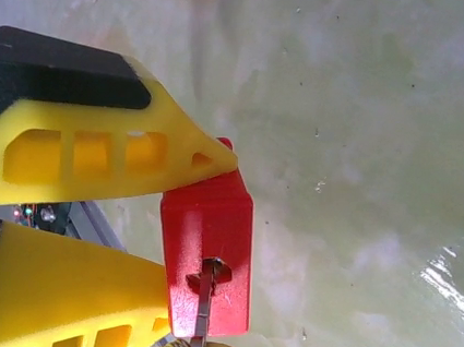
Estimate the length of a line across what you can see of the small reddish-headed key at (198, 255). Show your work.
True size ≈ 1.9 cm
Edges: (165, 258), (250, 251)
Size in the image = √((250 − 165)² + (258 − 251)²) = 85 px
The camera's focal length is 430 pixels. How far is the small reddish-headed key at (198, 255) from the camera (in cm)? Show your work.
Distance from the camera = focal length × true size ÷ size in the image = 430 × 1.9 ÷ 85 = 9.6 cm
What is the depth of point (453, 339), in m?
0.110
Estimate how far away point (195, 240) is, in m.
0.095
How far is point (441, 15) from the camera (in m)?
0.106
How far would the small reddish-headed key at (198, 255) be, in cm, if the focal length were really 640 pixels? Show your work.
Distance from the camera = focal length × true size ÷ size in the image = 640 × 1.9 ÷ 85 = 14.3 cm
